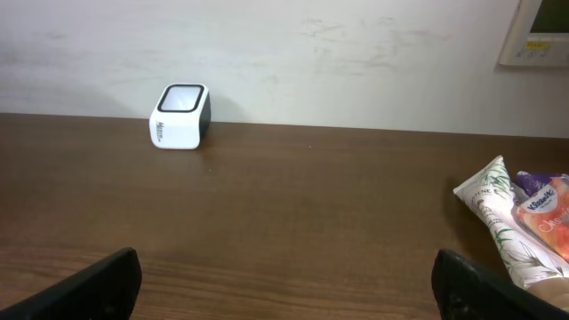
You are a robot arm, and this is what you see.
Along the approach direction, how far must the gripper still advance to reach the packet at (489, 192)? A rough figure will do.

22 centimetres

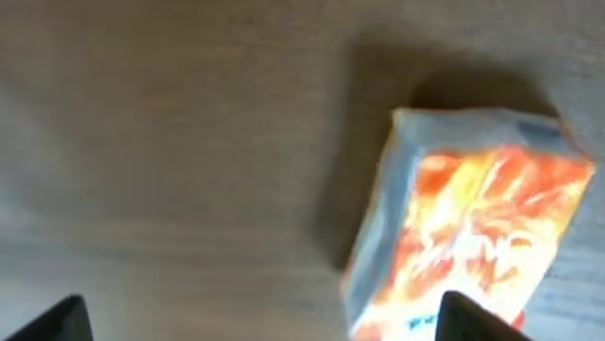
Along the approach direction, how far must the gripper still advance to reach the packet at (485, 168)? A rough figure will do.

4 centimetres

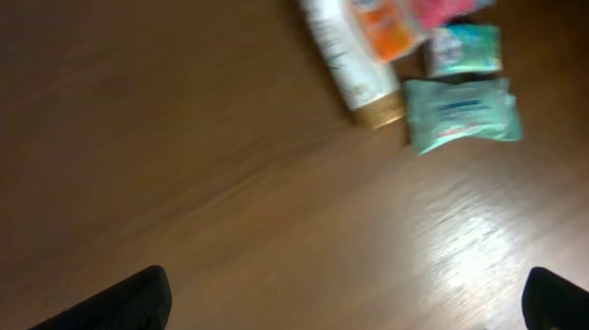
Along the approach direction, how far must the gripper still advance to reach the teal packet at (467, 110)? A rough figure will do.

30 centimetres

